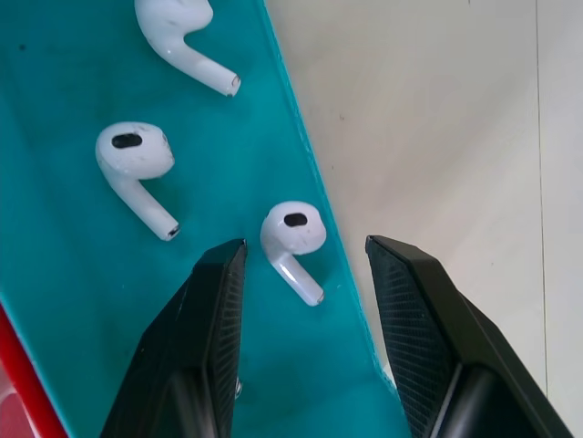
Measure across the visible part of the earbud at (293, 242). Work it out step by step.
Real span ≈ 2.9 cm
Edges: (291, 287), (295, 201)
Span in pixels = √((295 − 291)² + (287 − 201)²) = 86 px
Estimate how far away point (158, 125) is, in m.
0.110
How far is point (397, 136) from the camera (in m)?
0.140
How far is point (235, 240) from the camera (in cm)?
10.1
